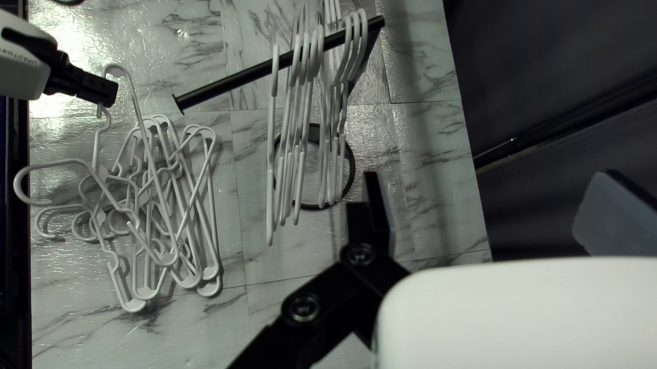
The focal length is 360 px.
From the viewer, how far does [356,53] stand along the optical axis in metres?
0.350

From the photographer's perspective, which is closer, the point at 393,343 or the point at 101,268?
the point at 393,343

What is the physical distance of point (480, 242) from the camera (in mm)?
704

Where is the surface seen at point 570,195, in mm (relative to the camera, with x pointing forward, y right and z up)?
(657, 436, -13)

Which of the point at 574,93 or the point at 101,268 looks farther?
the point at 574,93

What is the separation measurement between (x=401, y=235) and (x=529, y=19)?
489mm

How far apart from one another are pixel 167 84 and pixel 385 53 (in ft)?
1.381

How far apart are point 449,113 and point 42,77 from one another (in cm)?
65.9

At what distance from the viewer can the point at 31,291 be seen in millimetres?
533

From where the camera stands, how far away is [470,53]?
880mm

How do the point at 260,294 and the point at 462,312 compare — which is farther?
the point at 260,294

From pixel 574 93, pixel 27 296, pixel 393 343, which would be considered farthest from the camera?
pixel 574 93

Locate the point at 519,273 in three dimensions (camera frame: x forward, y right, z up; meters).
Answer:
(0.075, 0.039, -0.018)

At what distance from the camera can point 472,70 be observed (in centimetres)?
88.0

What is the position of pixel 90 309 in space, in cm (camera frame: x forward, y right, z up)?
(54.6, -35.9, -18.2)

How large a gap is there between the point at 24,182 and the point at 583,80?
91.9 centimetres

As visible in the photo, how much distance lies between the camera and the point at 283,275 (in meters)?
0.615

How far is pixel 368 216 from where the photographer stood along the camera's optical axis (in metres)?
0.120

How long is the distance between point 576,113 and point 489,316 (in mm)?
705

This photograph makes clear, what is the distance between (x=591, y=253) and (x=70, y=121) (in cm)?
69.7

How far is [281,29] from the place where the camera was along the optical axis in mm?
703

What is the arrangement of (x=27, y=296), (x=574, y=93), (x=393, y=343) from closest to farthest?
1. (x=393, y=343)
2. (x=27, y=296)
3. (x=574, y=93)

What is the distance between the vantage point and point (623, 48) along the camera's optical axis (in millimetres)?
553
